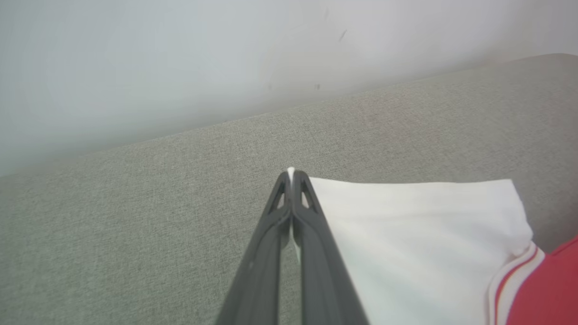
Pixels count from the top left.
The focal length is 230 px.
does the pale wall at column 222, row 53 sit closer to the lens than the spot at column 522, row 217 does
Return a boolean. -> False
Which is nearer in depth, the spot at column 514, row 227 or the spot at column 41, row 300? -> The spot at column 41, row 300.
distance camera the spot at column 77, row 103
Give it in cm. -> Approx. 30.4 cm.
